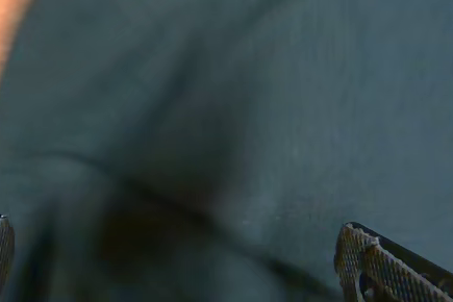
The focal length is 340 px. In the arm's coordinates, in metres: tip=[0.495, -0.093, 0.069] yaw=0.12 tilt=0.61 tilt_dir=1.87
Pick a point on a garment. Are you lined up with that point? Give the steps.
Garment: pixel (251, 97)
Where the gripper would land, going straight down: (193, 205)
Offset right in the picture ≈ 0.029 m
Offset up in the picture ≈ 0.054 m
Picture right, in the arm's axes = (cos(yaw), sin(yaw)) = (cos(0.12), sin(0.12)) = (0.993, 0.120)
Picture up, in the arm's axes = (-sin(yaw), cos(yaw)) = (-0.120, 0.993)
Move = offset right × picture right + offset up × picture up = 0.029 × (0.993, 0.120) + 0.054 × (-0.120, 0.993) = (0.022, 0.057) m
New position = tip + move = (0.495, -0.093) + (0.022, 0.057) = (0.517, -0.036) m
Length of the move = √(0.022² + 0.057²) = 0.061 m
Lined up (within 0.02 m)? 0.061 ≥ 0.02, so no
